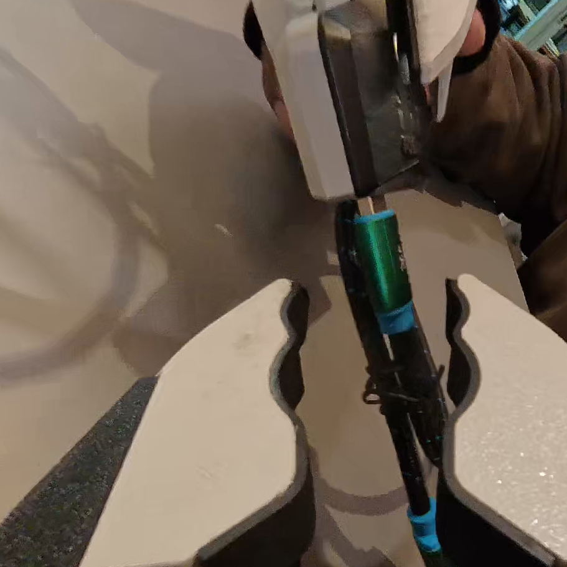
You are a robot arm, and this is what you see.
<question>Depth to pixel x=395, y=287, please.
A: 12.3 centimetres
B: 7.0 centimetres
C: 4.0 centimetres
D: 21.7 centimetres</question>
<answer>A: 12.3 centimetres</answer>
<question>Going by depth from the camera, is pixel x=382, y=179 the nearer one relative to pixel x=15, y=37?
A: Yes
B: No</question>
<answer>A: Yes</answer>
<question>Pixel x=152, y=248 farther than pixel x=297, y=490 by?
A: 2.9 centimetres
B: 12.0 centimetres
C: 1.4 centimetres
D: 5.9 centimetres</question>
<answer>B: 12.0 centimetres</answer>
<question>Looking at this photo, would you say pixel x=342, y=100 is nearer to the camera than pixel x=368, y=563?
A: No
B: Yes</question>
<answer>B: Yes</answer>
